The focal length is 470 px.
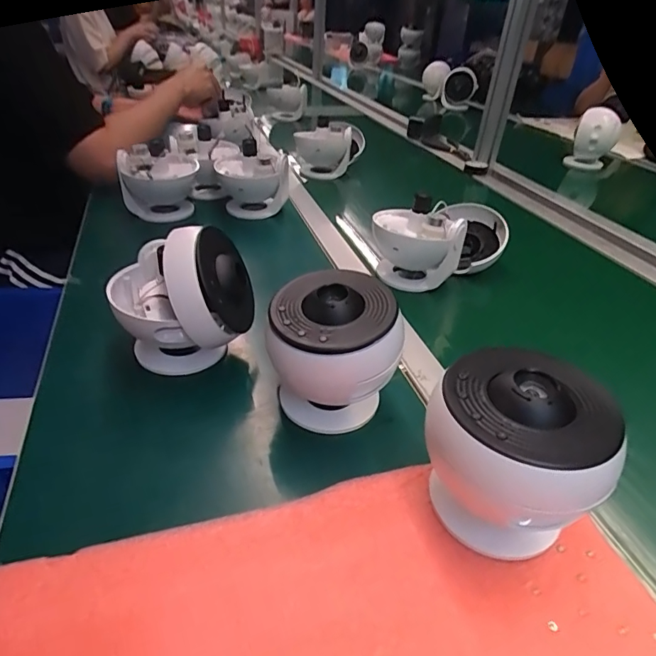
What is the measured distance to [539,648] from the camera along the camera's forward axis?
27.2cm

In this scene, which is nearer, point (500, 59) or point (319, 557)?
point (319, 557)

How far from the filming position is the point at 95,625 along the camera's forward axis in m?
0.27

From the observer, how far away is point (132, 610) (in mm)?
278

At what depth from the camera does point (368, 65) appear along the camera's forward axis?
233.4 cm

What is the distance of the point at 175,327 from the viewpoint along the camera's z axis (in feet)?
1.36

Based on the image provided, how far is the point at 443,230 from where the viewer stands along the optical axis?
566 mm

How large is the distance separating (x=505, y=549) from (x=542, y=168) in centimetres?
114.9

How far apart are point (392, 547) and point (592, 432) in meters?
0.15

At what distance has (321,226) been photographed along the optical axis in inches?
41.70

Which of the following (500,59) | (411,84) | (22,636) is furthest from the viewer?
(411,84)

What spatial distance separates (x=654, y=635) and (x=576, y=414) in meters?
0.14

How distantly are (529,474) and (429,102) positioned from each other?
1.78 meters

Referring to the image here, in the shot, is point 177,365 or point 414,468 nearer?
point 414,468

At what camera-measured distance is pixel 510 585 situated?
0.30 metres

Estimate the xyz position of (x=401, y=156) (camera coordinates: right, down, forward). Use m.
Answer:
(0.184, -0.429, 1.168)

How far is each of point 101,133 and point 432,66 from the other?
136.2 cm

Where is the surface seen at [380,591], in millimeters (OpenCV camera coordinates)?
(33, 165, 292)

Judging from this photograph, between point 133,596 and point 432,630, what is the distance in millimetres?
180

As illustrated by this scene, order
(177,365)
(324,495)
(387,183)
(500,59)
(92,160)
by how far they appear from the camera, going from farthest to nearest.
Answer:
(387,183) > (500,59) > (92,160) > (177,365) > (324,495)

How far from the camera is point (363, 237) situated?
28.58 inches

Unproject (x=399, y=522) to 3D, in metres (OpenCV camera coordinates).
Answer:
(0.051, 0.139, 0.334)

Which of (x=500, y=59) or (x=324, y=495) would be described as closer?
(x=324, y=495)
